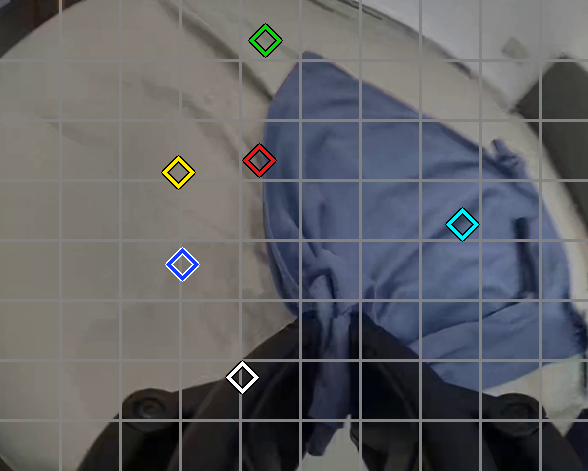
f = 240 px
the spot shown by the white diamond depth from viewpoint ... 7 centimetres
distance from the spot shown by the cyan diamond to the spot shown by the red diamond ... 24 centimetres
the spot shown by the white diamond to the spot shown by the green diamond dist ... 60 centimetres
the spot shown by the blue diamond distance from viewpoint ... 18 centimetres
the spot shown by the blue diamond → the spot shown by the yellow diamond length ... 10 centimetres
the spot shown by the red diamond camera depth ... 24 centimetres
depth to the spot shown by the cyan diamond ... 23 centimetres
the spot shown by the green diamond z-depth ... 43 centimetres
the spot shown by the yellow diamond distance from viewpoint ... 22 centimetres
